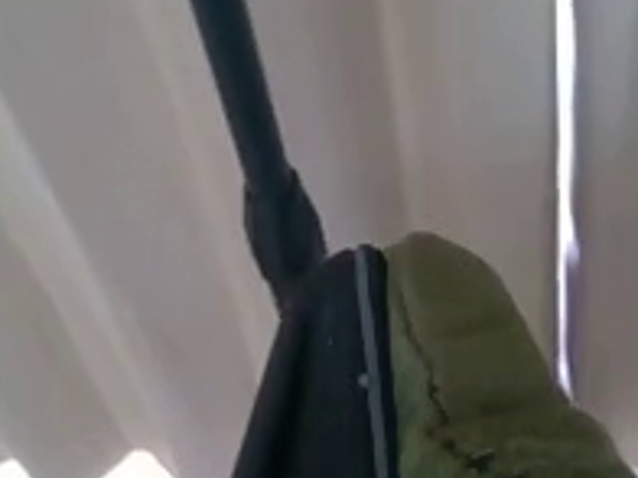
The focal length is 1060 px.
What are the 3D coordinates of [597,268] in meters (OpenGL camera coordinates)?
(0.230, -0.026, -0.879)

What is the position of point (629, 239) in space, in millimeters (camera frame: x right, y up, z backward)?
(248, -2, -853)

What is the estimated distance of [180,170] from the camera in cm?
85.2

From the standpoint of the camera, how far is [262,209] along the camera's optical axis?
44.9cm

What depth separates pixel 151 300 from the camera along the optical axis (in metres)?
0.998

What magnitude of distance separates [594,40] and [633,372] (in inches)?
15.60

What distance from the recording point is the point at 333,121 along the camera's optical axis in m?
0.797

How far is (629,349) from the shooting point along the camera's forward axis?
96.4cm

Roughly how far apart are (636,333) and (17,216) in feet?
1.816

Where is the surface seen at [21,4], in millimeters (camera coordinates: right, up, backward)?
(-205, 160, -744)

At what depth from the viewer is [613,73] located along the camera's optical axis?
0.732 metres

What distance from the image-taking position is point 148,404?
1.132m

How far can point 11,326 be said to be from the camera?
3.443 feet

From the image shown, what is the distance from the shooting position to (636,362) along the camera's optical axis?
0.976 metres
